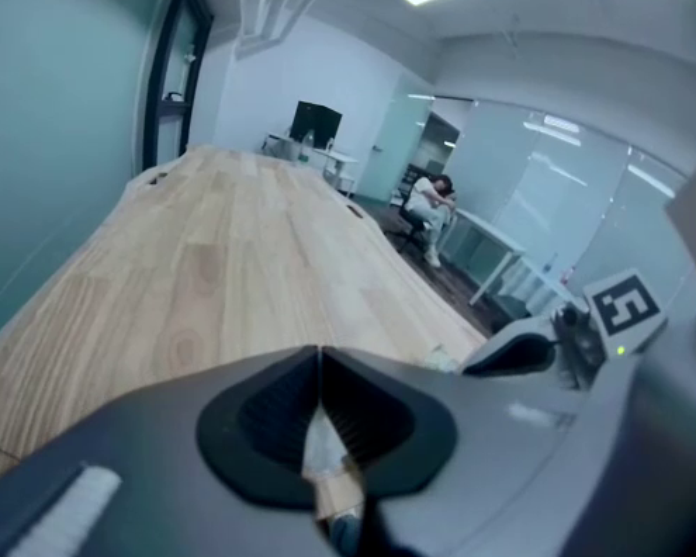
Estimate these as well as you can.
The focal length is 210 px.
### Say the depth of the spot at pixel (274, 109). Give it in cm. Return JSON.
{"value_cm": 236.5}

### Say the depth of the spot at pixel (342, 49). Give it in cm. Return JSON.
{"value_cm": 214.5}

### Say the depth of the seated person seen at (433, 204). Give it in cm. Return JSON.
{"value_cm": 263.1}

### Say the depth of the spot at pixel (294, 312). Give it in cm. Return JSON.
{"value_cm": 30.0}

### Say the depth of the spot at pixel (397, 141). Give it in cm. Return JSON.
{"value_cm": 358.8}

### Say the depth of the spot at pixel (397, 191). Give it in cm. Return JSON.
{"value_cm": 429.2}

